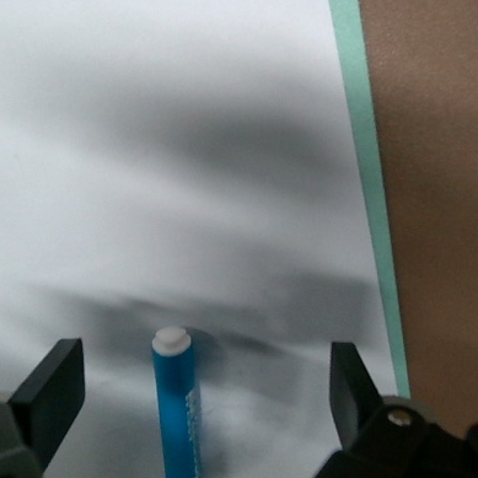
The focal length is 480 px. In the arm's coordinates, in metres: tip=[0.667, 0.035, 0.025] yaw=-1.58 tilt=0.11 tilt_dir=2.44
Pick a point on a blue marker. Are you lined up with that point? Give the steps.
Blue marker: pixel (172, 345)
Where the gripper would land: (219, 321)
Offset right in the image ≈ -0.017 m
Offset up in the image ≈ -0.005 m
Image right, in the arm's axes = (cos(yaw), sin(yaw)) = (cos(-1.58), sin(-1.58)) = (-0.009, -1.000)
Image up, in the arm's axes = (-sin(yaw), cos(yaw)) = (1.000, -0.009)
Move = offset right × image right + offset up × image up = -0.017 × (-0.009, -1.000) + (-0.005) × (1.000, -0.009) = (-0.005, 0.017) m
New position = tip + move = (0.667, 0.035) + (-0.005, 0.017) = (0.662, 0.052) m
Distance to move = √((-0.005)² + 0.017²) = 0.018 m
Lined up (within 0.02 m)? 0.018 < 0.02, so yes
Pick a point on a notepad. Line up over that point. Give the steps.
Notepad: pixel (112, 133)
Where the gripper would land: (219, 321)
Offset right in the image ≈ -0.038 m
Offset up in the image ≈ 0.076 m
Image right, in the arm's axes = (cos(yaw), sin(yaw)) = (cos(-1.58), sin(-1.58)) = (-0.009, -1.000)
Image up, in the arm's axes = (-sin(yaw), cos(yaw)) = (1.000, -0.009)
Move = offset right × image right + offset up × image up = -0.038 × (-0.009, -1.000) + 0.076 × (1.000, -0.009) = (0.076, 0.037) m
New position = tip + move = (0.667, 0.035) + (0.076, 0.037) = (0.743, 0.072) m
Distance to move = √(0.076² + 0.037²) = 0.085 m
Lined up before moving (within 0.02 m)? 0.085 ≥ 0.02, so no
